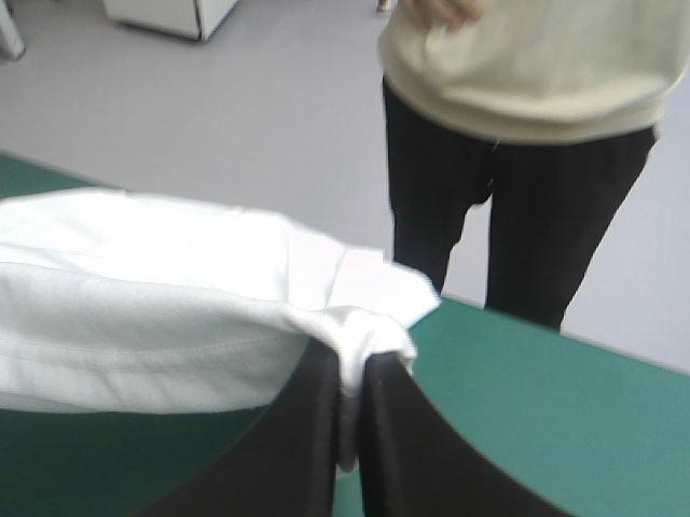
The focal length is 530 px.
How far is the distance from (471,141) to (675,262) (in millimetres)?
1068

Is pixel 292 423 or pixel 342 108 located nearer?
pixel 292 423

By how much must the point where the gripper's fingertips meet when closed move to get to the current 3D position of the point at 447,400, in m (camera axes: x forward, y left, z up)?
(0.350, -0.091, -0.115)

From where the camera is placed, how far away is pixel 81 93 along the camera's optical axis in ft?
5.664

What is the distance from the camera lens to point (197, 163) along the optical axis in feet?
5.120

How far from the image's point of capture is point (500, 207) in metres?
0.715

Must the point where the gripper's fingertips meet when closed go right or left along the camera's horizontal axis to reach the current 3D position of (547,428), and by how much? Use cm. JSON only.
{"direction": "right", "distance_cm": 17.4}

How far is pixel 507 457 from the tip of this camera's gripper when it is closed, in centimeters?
38.2

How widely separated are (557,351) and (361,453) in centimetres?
46.6

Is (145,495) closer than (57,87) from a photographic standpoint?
Yes

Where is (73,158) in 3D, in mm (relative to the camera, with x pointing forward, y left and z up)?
(1528, 767, 213)

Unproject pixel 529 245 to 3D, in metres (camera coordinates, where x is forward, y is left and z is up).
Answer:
(0.716, -0.249, -0.016)

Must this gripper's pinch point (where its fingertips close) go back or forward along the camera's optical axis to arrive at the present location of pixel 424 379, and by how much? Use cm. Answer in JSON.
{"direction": "forward", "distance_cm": 36.2}

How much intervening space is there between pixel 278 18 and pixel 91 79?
2.524ft

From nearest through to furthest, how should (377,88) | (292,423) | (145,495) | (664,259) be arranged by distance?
(292,423) → (145,495) → (664,259) → (377,88)

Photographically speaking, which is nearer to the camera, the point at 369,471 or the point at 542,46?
the point at 369,471

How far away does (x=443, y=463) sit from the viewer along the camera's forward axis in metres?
0.071

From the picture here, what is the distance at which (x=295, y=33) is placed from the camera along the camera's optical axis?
6.851 ft

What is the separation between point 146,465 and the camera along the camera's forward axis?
0.420 meters

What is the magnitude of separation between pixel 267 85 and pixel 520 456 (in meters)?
1.615

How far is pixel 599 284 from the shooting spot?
53.22 inches

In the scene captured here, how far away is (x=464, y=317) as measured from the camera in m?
0.531

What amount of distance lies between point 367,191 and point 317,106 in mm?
427

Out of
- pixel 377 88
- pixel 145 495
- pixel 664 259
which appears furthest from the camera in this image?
pixel 377 88

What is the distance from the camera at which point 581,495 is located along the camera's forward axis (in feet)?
1.409

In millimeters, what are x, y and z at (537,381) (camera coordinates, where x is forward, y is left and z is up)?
(492, -178, -136)
